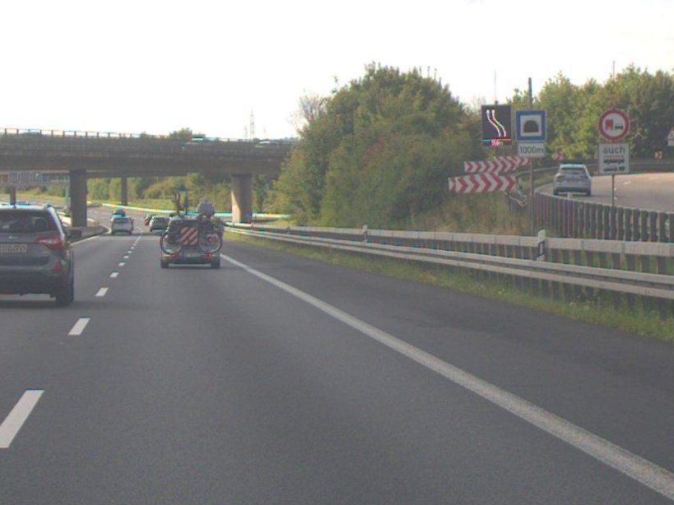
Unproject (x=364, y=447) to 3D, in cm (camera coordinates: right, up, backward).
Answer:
(18, -128, -1867)

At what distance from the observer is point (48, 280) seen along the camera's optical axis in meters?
45.4

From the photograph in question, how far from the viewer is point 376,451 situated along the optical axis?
18095 millimetres

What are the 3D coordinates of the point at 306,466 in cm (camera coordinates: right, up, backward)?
(-19, -129, -1712)

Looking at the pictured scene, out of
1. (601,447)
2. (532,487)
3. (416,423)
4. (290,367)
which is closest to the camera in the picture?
(532,487)

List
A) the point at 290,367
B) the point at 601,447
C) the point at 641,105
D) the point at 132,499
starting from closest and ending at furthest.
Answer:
the point at 132,499 → the point at 601,447 → the point at 290,367 → the point at 641,105

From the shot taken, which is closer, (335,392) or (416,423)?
(416,423)

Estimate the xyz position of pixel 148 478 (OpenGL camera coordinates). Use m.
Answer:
(-1.09, -1.30, -16.36)

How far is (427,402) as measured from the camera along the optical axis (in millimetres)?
23050

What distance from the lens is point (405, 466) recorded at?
17.3m

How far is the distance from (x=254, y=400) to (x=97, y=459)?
5758 millimetres

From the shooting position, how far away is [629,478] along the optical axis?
54.3 ft

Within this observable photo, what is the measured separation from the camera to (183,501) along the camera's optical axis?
48.9ft

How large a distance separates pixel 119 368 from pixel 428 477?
1153cm

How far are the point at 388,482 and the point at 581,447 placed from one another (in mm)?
3001

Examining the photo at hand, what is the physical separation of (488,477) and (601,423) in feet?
14.2

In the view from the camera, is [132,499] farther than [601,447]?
No

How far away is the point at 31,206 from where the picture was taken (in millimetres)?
45672

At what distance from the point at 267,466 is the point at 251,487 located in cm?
105

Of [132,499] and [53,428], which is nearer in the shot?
[132,499]

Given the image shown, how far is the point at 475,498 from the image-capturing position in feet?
50.2

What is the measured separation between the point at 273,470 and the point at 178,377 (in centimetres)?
947

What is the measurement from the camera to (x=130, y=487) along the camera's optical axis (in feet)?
51.6
